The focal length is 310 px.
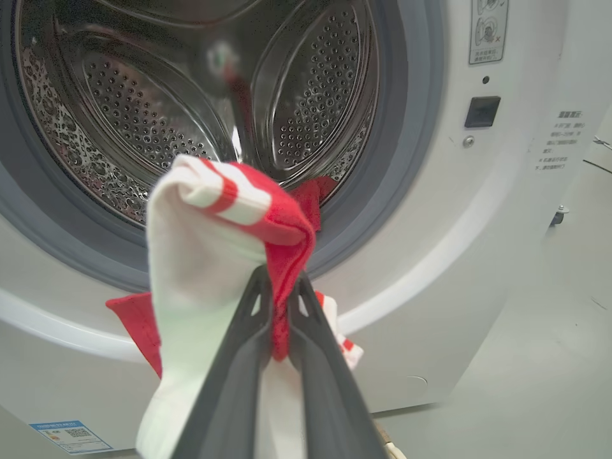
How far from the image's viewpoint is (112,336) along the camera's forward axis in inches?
11.33

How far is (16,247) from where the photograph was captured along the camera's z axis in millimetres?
225

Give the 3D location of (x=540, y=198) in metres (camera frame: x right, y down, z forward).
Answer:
(0.195, -0.026, 0.266)

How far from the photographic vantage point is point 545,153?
9.63 inches

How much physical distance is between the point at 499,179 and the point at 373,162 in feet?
0.334

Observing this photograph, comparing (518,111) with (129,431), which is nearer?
(518,111)

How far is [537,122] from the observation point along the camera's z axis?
0.752ft

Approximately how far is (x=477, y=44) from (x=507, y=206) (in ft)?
0.445

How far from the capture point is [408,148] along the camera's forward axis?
0.786 ft

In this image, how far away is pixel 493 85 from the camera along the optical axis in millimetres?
218

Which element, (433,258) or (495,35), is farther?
(433,258)

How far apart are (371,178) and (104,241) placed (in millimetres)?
232

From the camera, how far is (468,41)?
0.666 ft

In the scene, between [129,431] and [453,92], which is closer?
[453,92]

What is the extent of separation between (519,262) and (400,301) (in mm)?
118

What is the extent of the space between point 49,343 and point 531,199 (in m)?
0.447

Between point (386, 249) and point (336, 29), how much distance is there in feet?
1.234

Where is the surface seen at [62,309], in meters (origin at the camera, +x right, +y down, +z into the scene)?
(-0.221, 0.072, 0.259)

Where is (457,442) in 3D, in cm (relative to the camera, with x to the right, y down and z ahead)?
(24.6, 34.5, 49.3)

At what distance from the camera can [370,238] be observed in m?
0.288

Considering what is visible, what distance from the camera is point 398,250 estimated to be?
0.942 feet
